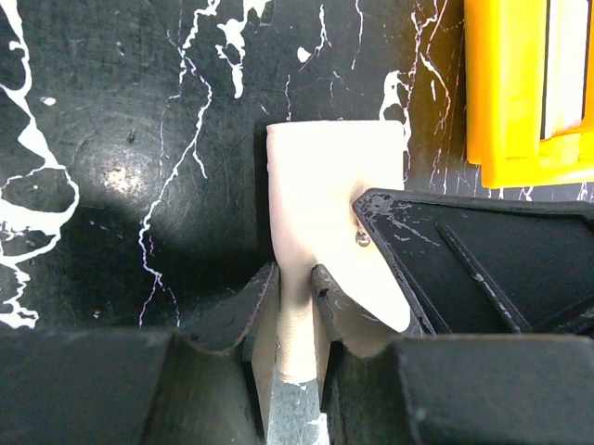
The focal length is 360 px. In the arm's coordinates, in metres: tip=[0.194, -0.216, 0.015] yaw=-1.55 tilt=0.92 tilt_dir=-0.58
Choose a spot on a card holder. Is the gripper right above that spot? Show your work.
Card holder: pixel (325, 176)
Where the gripper would land: (293, 272)
Error right in the picture ≈ 0.010 m
Error up in the picture ≈ 0.040 m
Picture right, in the arm's axes = (cos(yaw), sin(yaw)) = (cos(-1.55), sin(-1.55)) = (0.021, -1.000)
Picture up, in the arm's axes = (-sin(yaw), cos(yaw)) = (1.000, 0.021)
Move = error right * picture right + error up * picture up = 0.010 * (0.021, -1.000) + 0.040 * (1.000, 0.021) = (0.040, -0.009) m
Goal = tip + move = (0.194, -0.216) + (0.040, -0.009) = (0.234, -0.225) m
Length of the move = sqrt(0.040^2 + (-0.009)^2) = 0.041 m
Lined up (within 0.02 m)? 0.041 >= 0.02, so no
